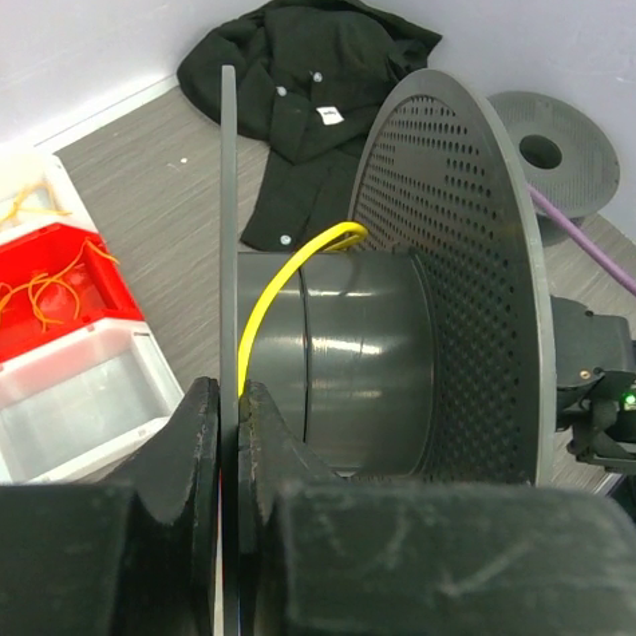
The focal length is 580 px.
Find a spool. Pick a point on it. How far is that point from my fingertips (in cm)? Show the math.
Where the fingertips would meet: pixel (225, 388), depth ≈ 14.9 cm
Spool: pixel (568, 157), depth ≈ 71.4 cm
Ahead = object depth − fingertip depth = 71.4 − 14.9 = 56.5 cm
Right of the fingertips ≈ 41.7 cm
Down from the fingertips ≈ -21.8 cm
Total distance = √(ahead² + right² + down²) = √(56.5² + 41.7² + (-21.8)²) = 73.5 cm
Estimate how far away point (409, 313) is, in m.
0.16
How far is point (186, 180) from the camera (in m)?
0.73
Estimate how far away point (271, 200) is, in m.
0.72
